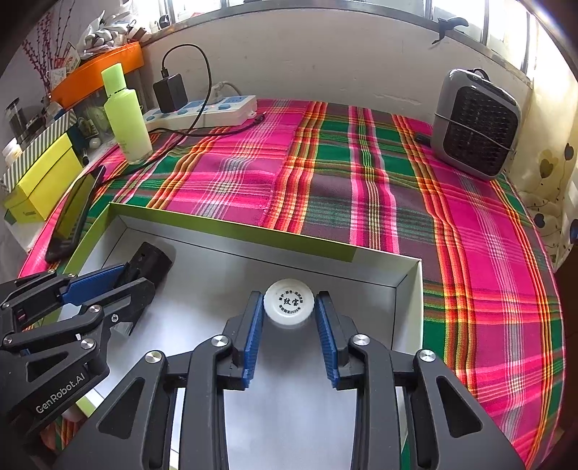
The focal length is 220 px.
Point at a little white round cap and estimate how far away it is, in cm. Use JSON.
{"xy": [288, 300], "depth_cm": 11.4}
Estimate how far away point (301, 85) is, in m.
0.38
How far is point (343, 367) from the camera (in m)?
0.07
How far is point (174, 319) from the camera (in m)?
0.13
